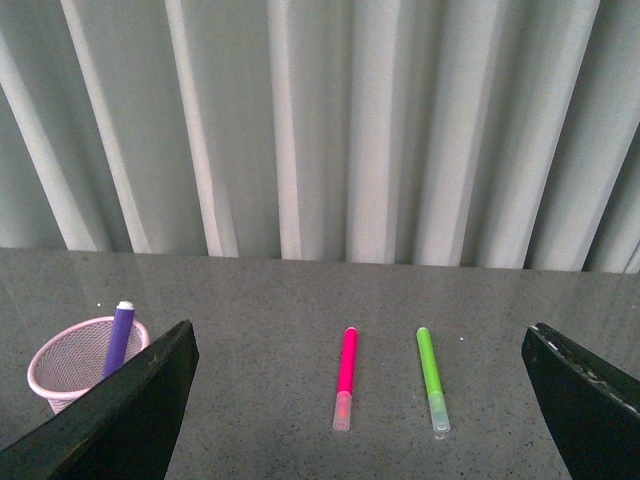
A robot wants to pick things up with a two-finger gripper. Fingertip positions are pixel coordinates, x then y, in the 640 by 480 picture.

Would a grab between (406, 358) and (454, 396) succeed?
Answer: Yes

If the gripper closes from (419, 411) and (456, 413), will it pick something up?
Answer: No

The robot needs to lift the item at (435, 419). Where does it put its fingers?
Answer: [[412, 375], [446, 376]]

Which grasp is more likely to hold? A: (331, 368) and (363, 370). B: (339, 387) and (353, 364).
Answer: A

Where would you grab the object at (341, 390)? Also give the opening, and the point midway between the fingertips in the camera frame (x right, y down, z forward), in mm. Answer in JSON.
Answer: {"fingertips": [[329, 374], [363, 377]], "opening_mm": 36, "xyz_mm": [28, 142, 432]}

